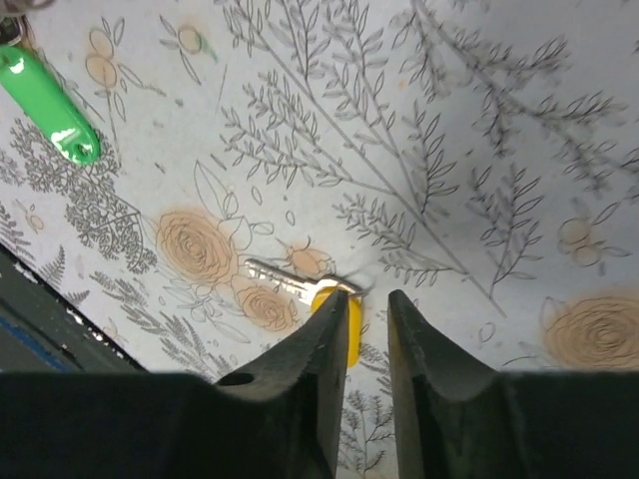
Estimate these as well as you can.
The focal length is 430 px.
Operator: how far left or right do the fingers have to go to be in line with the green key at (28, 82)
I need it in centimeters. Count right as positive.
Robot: -12.9
